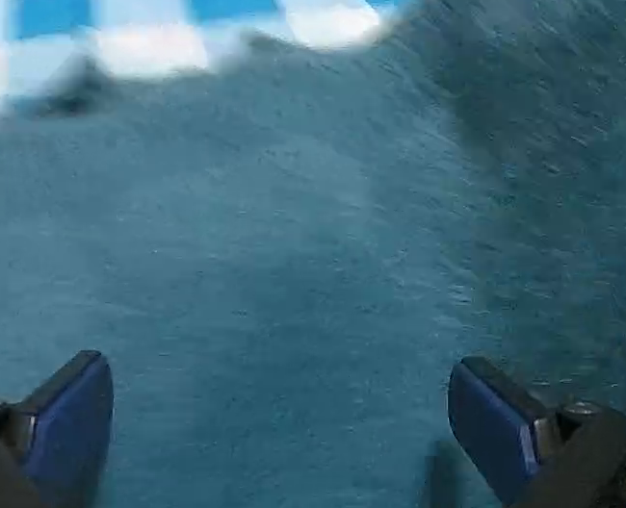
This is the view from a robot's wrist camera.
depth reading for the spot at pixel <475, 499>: 17.0 centimeters
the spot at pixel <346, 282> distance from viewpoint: 20.4 centimeters
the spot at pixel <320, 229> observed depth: 21.5 centimeters
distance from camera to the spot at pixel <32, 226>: 20.8 centimeters
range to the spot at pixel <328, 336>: 19.4 centimeters
